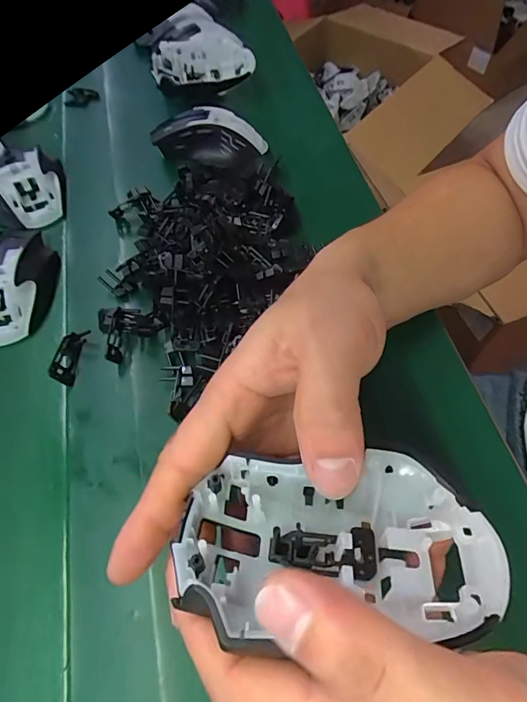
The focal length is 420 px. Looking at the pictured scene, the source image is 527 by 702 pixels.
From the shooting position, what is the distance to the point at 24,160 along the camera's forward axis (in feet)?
1.324

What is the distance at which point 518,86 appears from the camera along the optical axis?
1.325m

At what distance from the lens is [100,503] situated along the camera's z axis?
27.6 centimetres

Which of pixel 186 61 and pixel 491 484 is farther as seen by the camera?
pixel 186 61

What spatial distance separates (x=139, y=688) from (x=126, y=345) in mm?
218

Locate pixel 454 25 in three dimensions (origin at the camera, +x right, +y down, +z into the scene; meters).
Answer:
(0.504, -0.862, 1.105)

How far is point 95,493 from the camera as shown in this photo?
279 mm

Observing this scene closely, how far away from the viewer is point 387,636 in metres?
0.109

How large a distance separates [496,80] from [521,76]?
0.360 ft

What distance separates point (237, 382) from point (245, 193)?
9.89 inches

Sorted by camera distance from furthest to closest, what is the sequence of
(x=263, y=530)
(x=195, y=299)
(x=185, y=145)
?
(x=185, y=145) > (x=195, y=299) > (x=263, y=530)

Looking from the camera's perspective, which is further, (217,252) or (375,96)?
(375,96)

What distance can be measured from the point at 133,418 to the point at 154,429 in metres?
0.019

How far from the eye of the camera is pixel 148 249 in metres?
0.349

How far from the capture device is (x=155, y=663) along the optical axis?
0.235m

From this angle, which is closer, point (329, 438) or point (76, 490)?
point (329, 438)

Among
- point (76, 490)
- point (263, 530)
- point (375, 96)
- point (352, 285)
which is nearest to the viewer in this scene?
point (263, 530)

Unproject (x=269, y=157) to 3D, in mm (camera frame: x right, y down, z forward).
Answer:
(6, -193, 417)

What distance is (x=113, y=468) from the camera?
0.945 feet

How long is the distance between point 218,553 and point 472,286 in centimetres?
27.3

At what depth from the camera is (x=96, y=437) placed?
0.298 metres

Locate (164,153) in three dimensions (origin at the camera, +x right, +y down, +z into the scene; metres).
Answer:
(-0.096, -0.192, 0.405)

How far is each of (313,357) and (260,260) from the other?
0.678 feet
